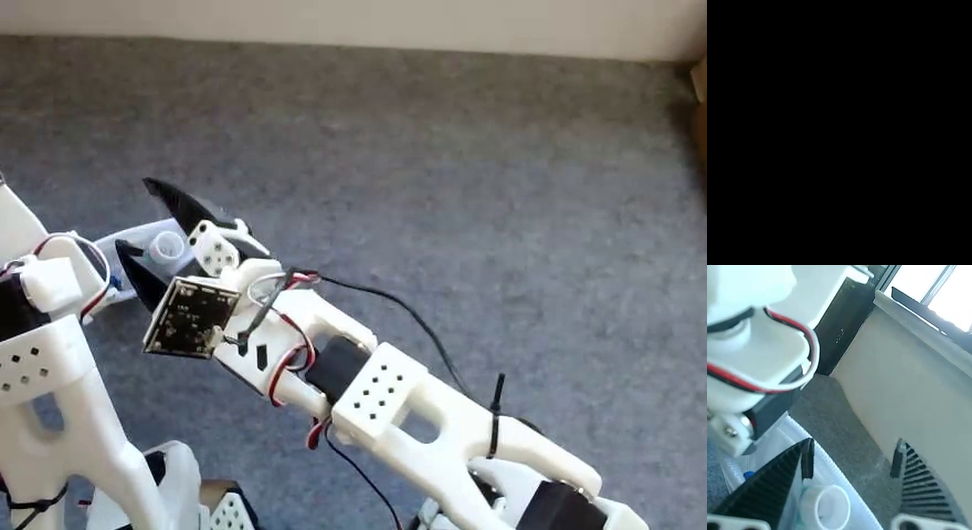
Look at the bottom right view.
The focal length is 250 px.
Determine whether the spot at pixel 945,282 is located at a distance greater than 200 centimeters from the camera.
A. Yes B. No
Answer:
B. No
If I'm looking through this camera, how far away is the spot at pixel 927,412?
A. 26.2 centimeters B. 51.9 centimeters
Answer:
B. 51.9 centimeters
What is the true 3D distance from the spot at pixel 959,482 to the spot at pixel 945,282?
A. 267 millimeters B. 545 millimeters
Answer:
B. 545 millimeters
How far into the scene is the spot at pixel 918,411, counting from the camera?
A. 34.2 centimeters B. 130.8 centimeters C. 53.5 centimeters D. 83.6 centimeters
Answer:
C. 53.5 centimeters
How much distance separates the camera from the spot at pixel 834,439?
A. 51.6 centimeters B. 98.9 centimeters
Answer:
A. 51.6 centimeters
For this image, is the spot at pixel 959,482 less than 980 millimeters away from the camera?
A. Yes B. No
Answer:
A. Yes
